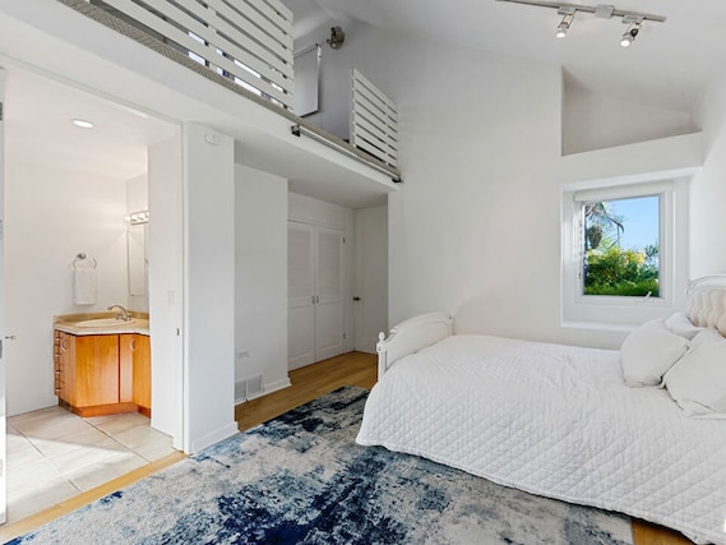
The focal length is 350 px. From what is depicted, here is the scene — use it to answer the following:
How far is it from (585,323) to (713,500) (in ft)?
6.01

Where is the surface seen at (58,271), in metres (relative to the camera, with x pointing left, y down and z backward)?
(2.79, -0.01, -3.34)

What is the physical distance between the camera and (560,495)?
5.81 ft

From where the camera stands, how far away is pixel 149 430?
2.75 metres

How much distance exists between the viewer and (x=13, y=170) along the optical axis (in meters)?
3.08

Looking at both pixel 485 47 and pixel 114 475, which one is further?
pixel 485 47

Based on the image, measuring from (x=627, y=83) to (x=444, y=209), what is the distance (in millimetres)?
1816

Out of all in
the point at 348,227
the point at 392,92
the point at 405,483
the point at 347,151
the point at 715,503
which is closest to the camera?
the point at 715,503

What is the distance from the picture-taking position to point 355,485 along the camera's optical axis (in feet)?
6.50

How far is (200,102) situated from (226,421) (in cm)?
215

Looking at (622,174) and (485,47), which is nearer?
(622,174)

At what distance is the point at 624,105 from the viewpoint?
300cm

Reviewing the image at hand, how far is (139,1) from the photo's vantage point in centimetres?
184

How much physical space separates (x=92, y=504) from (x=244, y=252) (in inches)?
83.3

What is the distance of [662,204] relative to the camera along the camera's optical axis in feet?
9.64

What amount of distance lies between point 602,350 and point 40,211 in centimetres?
495

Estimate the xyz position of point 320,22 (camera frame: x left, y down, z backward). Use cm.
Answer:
(53, -323, -454)

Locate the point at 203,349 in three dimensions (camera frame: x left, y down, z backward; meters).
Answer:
(1.09, 0.53, -2.46)

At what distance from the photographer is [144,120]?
2.28 metres

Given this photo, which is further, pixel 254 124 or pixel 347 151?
pixel 347 151

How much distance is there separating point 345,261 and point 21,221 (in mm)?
3369

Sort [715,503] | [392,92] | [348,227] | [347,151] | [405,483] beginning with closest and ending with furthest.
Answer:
[715,503] → [405,483] → [347,151] → [392,92] → [348,227]

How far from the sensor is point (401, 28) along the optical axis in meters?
3.87
